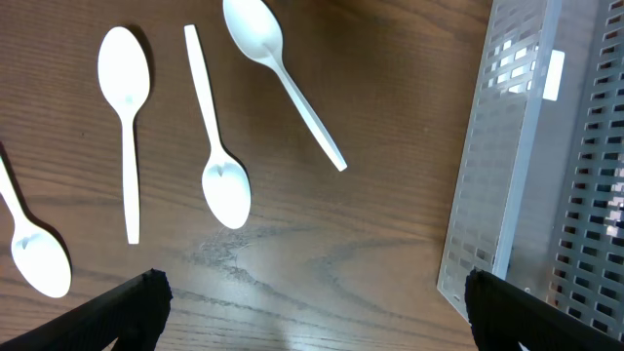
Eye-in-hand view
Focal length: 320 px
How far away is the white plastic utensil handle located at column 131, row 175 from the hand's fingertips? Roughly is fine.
22 cm
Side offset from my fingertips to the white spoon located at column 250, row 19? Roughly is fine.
5 cm to the left
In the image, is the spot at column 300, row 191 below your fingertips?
no
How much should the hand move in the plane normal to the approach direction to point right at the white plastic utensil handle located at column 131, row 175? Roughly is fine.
15 cm to the left; 4 cm down
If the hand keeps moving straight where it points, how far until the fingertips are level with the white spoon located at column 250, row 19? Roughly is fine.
21 cm
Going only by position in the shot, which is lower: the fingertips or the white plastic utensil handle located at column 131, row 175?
the fingertips
